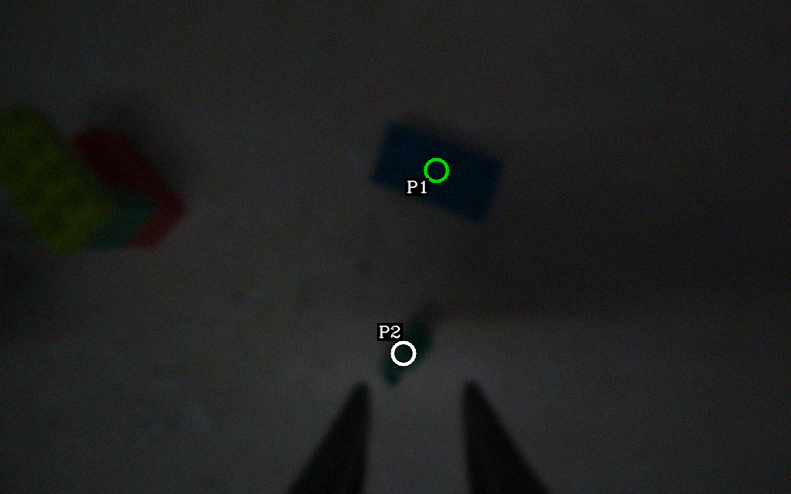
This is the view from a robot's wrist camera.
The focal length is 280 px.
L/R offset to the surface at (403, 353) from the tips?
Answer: 0.3 cm to the left
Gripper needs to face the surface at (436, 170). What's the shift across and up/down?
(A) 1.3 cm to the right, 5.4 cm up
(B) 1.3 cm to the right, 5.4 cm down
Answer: (A) 1.3 cm to the right, 5.4 cm up
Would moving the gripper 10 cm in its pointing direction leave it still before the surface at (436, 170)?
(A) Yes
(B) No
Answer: (B) No
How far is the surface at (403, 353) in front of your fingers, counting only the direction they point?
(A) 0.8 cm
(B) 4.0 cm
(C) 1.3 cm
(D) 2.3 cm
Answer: (B) 4.0 cm
